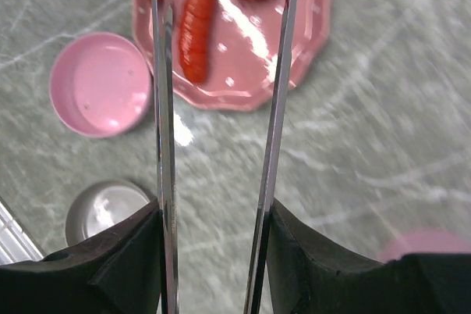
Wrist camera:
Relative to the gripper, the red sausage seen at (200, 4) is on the left.
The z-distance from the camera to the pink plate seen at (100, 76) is 14 inches.
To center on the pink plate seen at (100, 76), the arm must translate left.
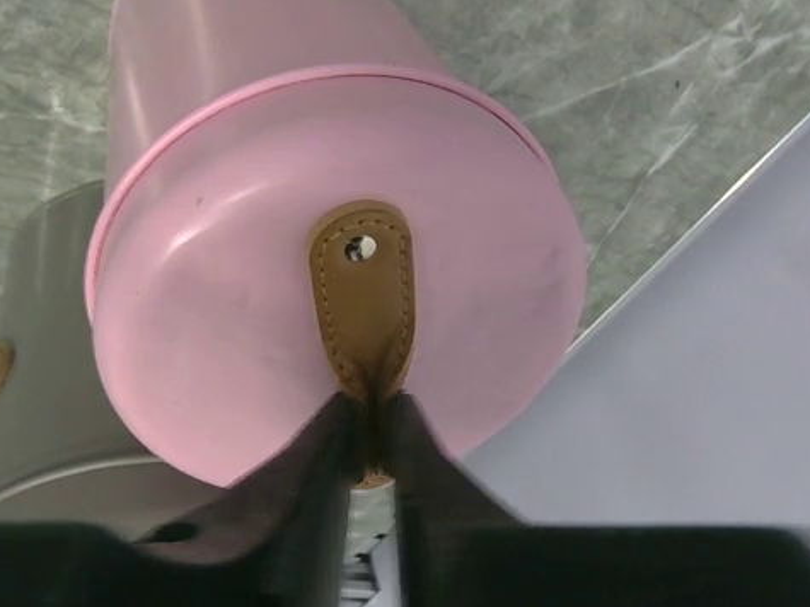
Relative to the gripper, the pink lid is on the left.
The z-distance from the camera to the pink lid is 5 inches.
